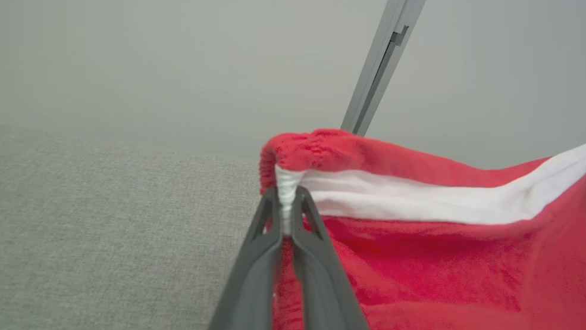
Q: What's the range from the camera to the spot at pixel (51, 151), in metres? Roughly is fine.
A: 0.25 metres
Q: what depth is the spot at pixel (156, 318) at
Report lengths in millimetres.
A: 150 millimetres
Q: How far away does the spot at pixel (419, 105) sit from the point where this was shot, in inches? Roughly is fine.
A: 24 inches
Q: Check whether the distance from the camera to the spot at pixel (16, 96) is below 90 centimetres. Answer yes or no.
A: yes
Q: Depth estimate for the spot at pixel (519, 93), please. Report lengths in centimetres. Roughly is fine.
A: 60 centimetres
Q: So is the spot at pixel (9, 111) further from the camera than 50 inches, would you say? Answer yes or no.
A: no
